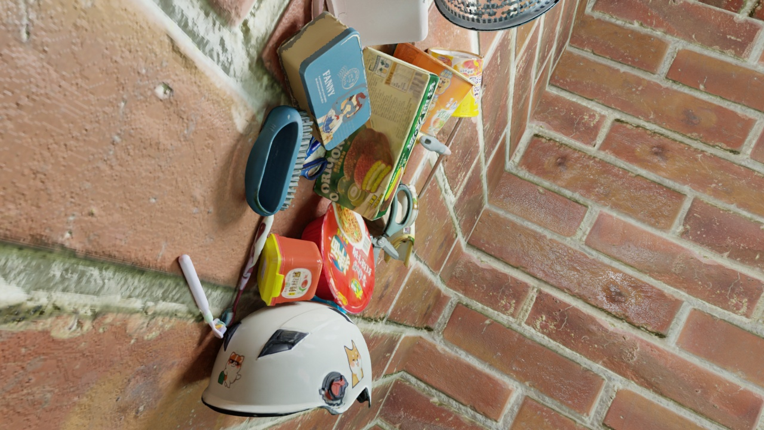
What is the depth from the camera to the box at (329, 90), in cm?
67.4
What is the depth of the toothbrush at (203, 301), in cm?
69.6
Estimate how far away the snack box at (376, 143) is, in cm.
84.6
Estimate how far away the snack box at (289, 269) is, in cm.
80.4
